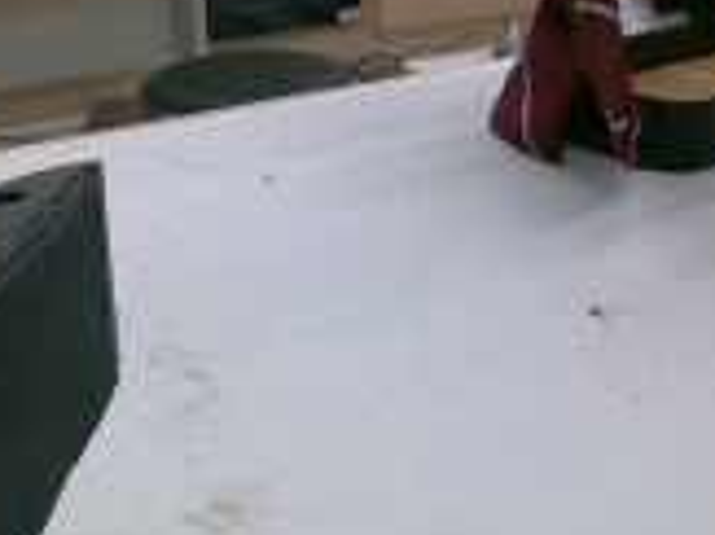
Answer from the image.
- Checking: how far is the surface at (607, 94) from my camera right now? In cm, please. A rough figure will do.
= 36
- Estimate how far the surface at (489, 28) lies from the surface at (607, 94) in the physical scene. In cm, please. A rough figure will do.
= 302
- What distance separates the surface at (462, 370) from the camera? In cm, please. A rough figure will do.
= 25
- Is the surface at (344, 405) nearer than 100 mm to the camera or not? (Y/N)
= N.
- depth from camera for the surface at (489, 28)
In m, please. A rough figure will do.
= 3.25
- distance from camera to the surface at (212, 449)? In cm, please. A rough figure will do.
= 22
